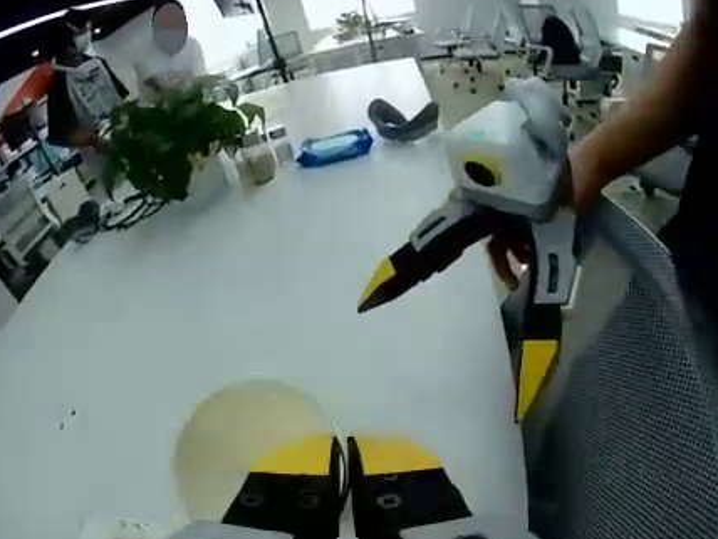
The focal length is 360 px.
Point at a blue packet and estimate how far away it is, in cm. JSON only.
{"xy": [351, 143], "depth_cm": 77.5}
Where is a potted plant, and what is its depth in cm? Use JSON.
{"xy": [165, 141], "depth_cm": 61.5}
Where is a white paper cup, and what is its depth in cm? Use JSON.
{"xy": [119, 536], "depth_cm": 19.4}
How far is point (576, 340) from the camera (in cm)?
28.3
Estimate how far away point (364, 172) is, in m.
0.71
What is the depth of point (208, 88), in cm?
67.2
